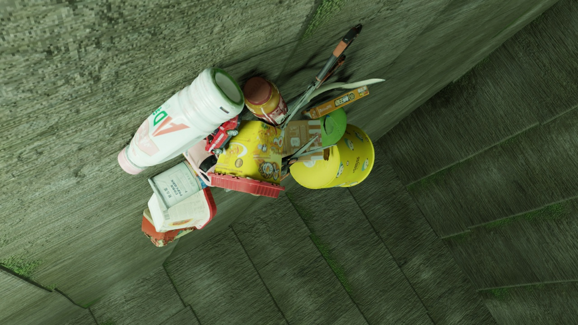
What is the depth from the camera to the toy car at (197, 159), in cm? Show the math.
Opposite edges: (190, 148), (215, 186)
True span parallel to the image plane ≈ 8.3 cm
Apparent span = √((215 - 190)² + (186 - 148)²) = 45 px
Focal length ≈ 410 px
Depth = focal length · true span / apparent span = 410 · 8.3 / 45 = 75.6 cm
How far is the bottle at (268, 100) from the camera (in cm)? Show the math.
Opposite edges: (244, 84), (285, 116)
True span parallel to the image plane ≈ 8.7 cm
Apparent span = √((285 - 244)² + (116 - 84)²) = 52 px
Depth = focal length · true span / apparent span = 410 · 8.7 / 52 = 68.6 cm
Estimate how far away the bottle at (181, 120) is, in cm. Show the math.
Opposite edges: (123, 170), (235, 81)
True span parallel to the image plane ≈ 18.9 cm
Apparent span = √((235 - 123)² + (170 - 81)²) = 143 px
Depth = focal length · true span / apparent span = 410 · 18.9 / 143 = 54.2 cm
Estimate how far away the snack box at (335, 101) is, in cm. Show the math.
Opposite edges: (304, 117), (368, 89)
True span parallel to the image plane ≈ 16.4 cm
Apparent span = √((368 - 304)² + (117 - 89)²) = 70 px
Depth = focal length · true span / apparent span = 410 · 16.4 / 70 = 96.1 cm
